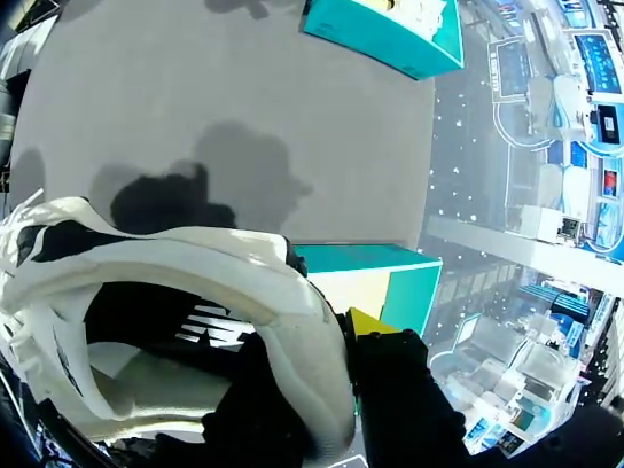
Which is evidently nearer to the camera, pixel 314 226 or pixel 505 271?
pixel 314 226

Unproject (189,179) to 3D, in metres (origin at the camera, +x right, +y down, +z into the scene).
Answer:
(-0.197, -0.084, 0.348)

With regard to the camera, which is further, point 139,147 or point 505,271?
point 505,271

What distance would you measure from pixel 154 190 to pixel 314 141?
28.9 centimetres

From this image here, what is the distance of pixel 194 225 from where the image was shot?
0.367 meters

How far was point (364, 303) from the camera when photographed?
52.8 cm

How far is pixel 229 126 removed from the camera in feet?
1.154

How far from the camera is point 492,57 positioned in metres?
0.537

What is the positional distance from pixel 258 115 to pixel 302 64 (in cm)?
12.9

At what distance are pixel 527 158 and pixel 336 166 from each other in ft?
3.198

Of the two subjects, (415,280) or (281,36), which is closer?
(281,36)

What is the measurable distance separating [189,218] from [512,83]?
1.214 metres

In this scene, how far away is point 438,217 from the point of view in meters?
0.569

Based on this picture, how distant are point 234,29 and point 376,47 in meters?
0.272

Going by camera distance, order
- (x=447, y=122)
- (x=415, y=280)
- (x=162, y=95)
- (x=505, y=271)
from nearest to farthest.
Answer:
(x=162, y=95), (x=415, y=280), (x=447, y=122), (x=505, y=271)

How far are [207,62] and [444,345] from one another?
3.527ft

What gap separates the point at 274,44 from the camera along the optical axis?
335 mm

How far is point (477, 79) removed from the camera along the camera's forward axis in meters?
0.527

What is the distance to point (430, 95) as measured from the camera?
1.576 feet

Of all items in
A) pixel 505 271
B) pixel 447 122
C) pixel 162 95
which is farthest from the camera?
pixel 505 271

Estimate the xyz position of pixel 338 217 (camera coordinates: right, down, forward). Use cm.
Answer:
(5.1, -3.2, 46.3)

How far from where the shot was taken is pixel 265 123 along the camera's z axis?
371mm

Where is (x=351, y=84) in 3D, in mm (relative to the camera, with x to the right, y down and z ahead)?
(72, -292, 406)
